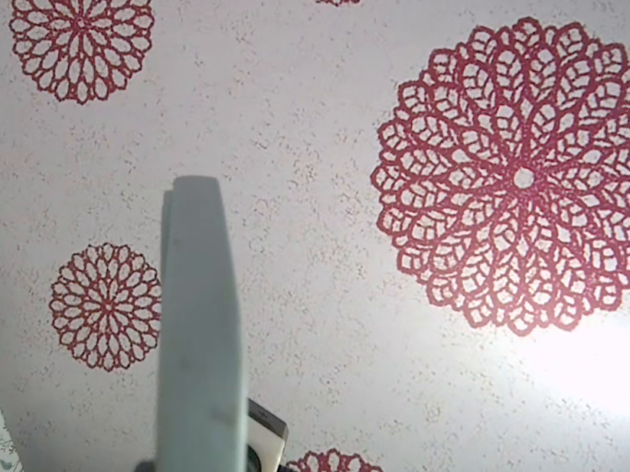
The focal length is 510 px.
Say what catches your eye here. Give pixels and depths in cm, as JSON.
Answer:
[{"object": "case", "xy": [200, 328], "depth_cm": 6.9}]

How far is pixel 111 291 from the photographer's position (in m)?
0.693

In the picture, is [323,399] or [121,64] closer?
[121,64]

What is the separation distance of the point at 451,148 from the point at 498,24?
159 mm

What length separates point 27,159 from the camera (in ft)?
2.158

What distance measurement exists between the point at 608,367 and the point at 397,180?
35.1 centimetres

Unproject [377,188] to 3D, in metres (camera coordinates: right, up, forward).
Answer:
(0.073, 0.062, 0.726)

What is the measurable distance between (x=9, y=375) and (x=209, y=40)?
0.532 m

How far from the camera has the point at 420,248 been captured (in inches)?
29.23

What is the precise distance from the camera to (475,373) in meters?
0.771

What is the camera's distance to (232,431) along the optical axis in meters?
0.066

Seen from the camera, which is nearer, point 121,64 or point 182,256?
point 182,256

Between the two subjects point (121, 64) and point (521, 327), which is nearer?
point (121, 64)

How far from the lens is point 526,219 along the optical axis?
0.756m

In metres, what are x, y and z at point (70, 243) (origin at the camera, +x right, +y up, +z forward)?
(-0.349, -0.011, 0.679)

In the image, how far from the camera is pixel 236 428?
66mm

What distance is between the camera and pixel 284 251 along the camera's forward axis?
2.362 ft

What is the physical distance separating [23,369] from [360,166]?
1.796 ft
